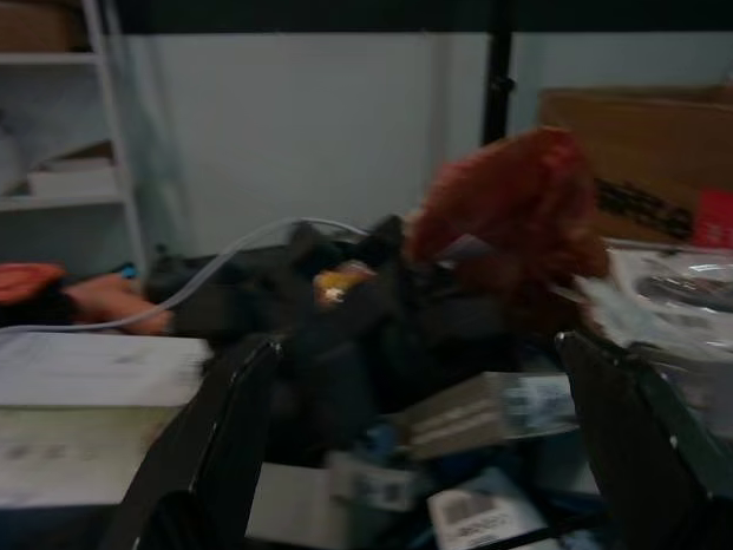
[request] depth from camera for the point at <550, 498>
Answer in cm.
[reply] 20
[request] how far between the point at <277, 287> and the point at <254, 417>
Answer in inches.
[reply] 6
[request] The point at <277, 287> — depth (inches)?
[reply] 9
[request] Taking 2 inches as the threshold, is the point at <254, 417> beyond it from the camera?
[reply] yes
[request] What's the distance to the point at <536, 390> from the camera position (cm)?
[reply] 18
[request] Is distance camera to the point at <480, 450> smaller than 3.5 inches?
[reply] no
